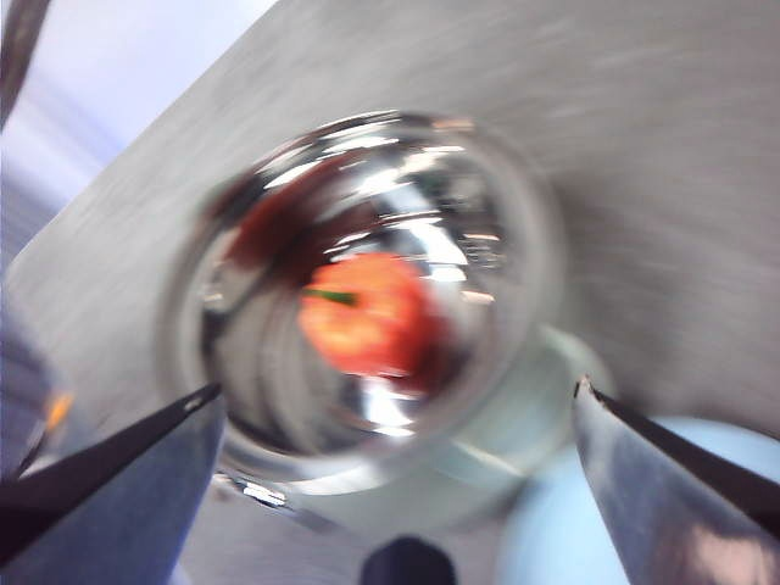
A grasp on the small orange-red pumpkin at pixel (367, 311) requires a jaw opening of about 8.4 centimeters.
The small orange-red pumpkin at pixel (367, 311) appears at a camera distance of 31.5 centimeters.
